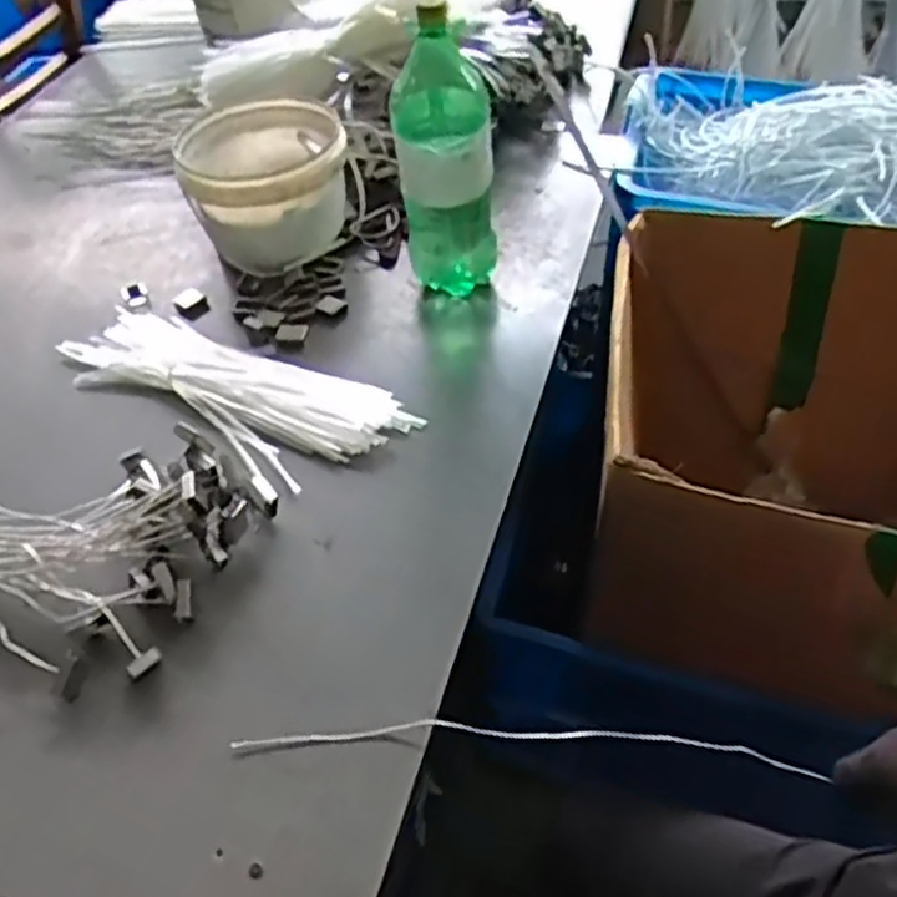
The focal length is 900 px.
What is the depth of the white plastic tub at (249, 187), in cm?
115.0
